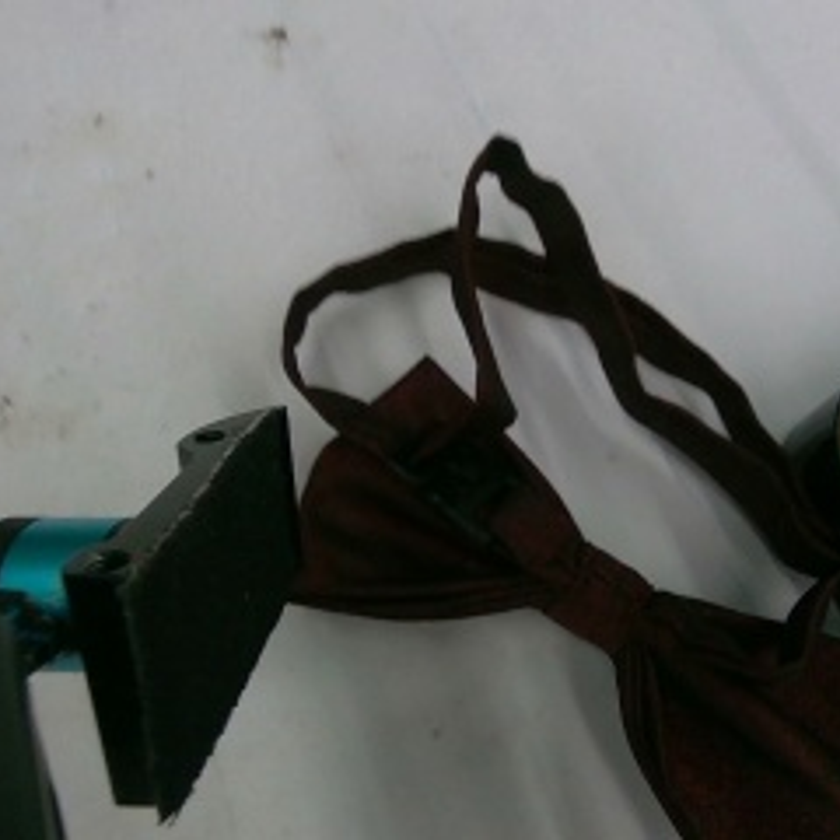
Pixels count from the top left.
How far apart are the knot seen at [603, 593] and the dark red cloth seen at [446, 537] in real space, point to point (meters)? roughly 0.03m
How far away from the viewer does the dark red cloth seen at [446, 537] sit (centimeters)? roughly 14cm
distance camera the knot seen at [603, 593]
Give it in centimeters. roughly 14cm
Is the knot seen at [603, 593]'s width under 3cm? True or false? true
